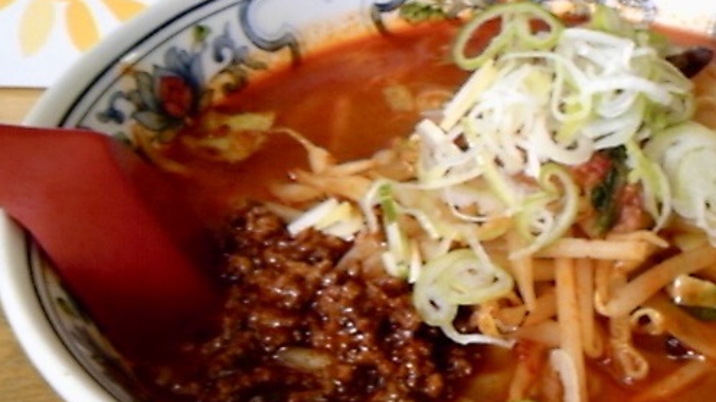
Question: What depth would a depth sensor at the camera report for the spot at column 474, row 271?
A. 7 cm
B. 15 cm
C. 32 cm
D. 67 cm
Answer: C. 32 cm

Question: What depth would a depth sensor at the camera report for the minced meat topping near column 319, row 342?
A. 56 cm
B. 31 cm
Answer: B. 31 cm

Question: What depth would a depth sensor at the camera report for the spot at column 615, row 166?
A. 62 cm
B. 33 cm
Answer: B. 33 cm

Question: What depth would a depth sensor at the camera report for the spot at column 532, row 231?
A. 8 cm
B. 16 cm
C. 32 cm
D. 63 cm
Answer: C. 32 cm

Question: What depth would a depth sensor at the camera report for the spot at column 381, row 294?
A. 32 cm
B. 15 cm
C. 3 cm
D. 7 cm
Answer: A. 32 cm

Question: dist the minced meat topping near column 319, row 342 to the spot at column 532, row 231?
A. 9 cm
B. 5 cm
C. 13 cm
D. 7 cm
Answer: B. 5 cm

